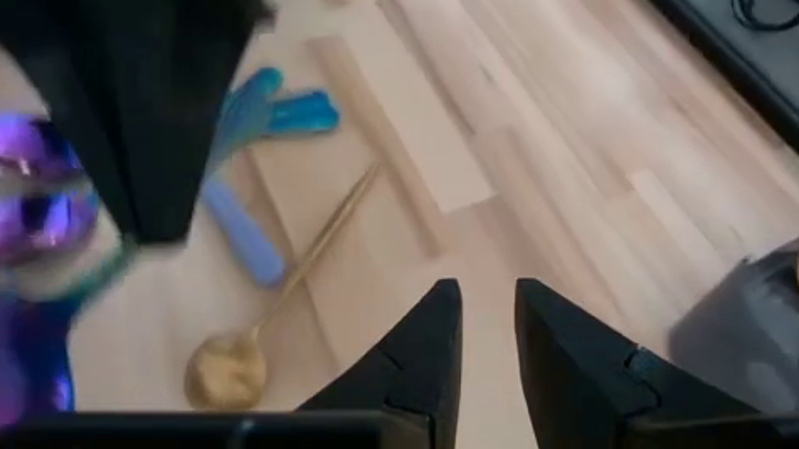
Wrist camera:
Are my fingertips within 0.095 meters of the gold spoon at (224, 369)? Write 1 for yes and 0 for no.
0
